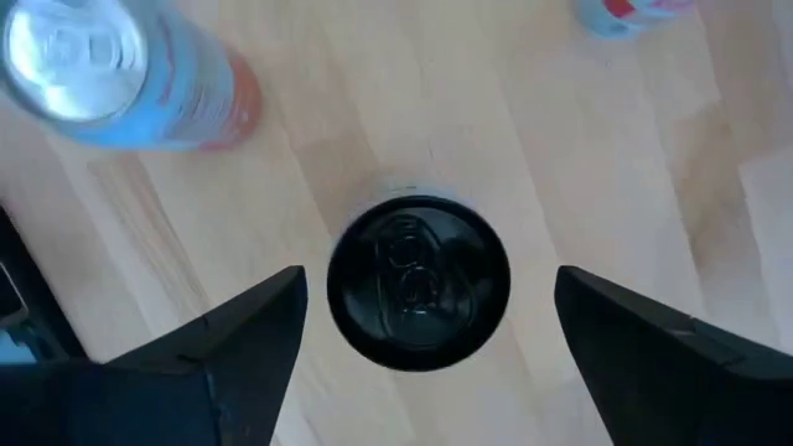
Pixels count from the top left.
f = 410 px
Find the left/right offset of the slim silver beverage can at [133, 82] relative to the tips of the gripper. [millimeters] No need to be exact. Digits only. Use signs: + is right.
-102

how much further forward from the gripper tips to the slim silver beverage can at [133, 82]
[millimeters] No need to be exact. Digits only.
52

The slim silver beverage can at [133, 82] relative to the end effector axis, up/down, as seen from the wrist camera (millimeters)? No need to be exact. Digits only. Count down as positive.
-52

